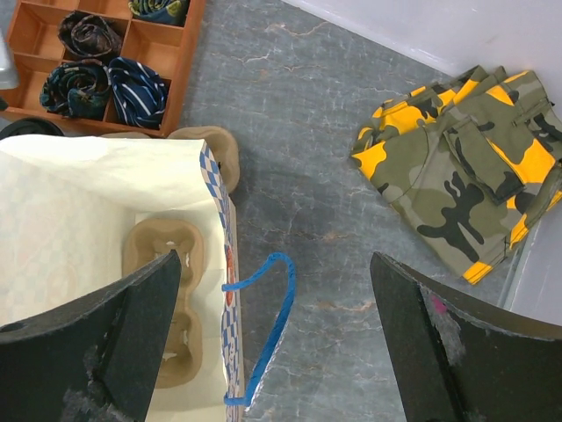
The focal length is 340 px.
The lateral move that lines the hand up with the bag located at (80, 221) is 20.8 centimetres to the left.
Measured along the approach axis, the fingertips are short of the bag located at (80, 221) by 14.7 centimetres.
